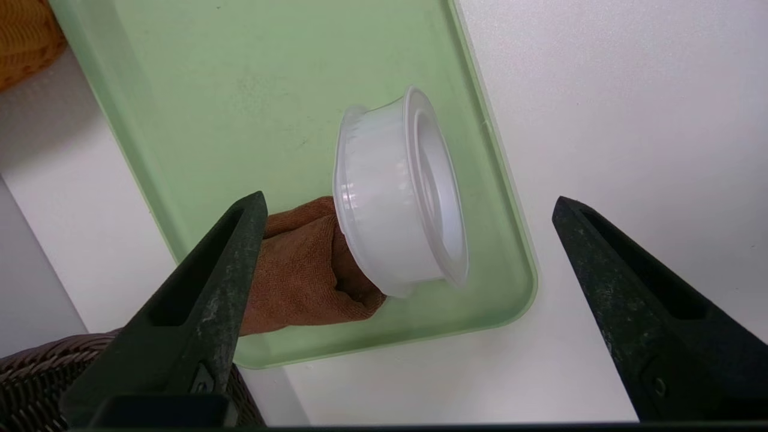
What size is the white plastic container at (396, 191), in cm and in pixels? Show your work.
Actual size ≈ 8.5 cm
Opposite edges: (374, 110), (419, 283)
Size in the image = sqrt((419 - 374)^2 + (283 - 110)^2) = 179 px
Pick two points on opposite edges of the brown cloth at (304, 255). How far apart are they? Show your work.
Actual size ≈ 7.8 cm
Opposite edges: (298, 206), (314, 325)
Size in the image = sqrt((314 - 298)^2 + (325 - 206)^2) = 120 px
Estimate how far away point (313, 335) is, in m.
0.316
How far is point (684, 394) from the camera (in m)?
0.069
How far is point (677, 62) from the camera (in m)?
0.205
